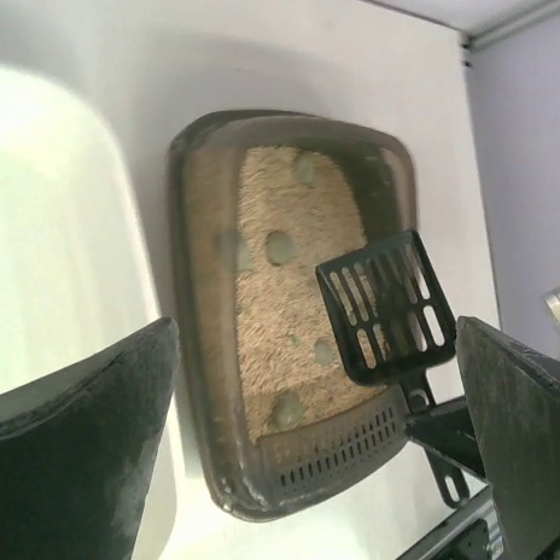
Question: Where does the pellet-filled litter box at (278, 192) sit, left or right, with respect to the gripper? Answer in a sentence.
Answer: The side of the gripper that the pellet-filled litter box at (278, 192) is on is the left.

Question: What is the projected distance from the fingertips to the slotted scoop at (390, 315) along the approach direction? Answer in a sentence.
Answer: The approach depth from the fingertips to the slotted scoop at (390, 315) is about 0.148 metres.

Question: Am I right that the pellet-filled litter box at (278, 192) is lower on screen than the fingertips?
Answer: No.

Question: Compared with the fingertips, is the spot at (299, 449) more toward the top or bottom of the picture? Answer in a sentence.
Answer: The spot at (299, 449) is nearer the bottom of the picture than the fingertips.

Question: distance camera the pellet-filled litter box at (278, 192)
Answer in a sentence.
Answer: From where the picture was taken, the pellet-filled litter box at (278, 192) is about 0.480 metres away.

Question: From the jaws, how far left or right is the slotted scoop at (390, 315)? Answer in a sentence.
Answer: The left/right gap between the gripper fingers and the slotted scoop at (390, 315) measures 0.061 metres right.

